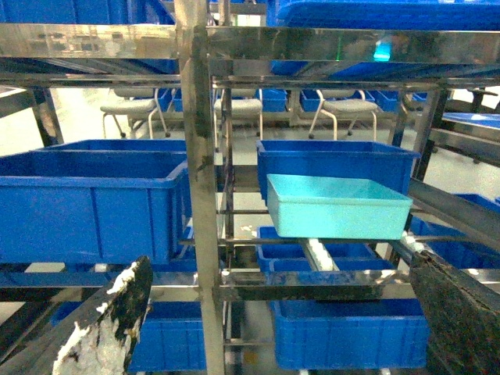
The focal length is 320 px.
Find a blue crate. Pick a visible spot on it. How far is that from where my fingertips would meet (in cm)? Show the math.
Where the fingertips would meet: at (282, 265), depth: about 10.0 cm
Blue crate: at (394, 164), depth: about 94.0 cm
Ahead = object depth - fingertip depth = 94.0 - 10.0 = 84.0 cm
Right of the fingertips: about 40.9 cm
Down from the fingertips: about -11.2 cm
Straight-line distance = sqrt(ahead^2 + right^2 + down^2) = sqrt(84.0^2 + 40.9^2 + (-11.2)^2) = 94.1 cm
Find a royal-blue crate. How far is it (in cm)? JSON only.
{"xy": [170, 345], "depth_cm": 84.3}
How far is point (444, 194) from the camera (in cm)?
94.5
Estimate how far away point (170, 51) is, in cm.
38.0
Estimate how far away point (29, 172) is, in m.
0.838
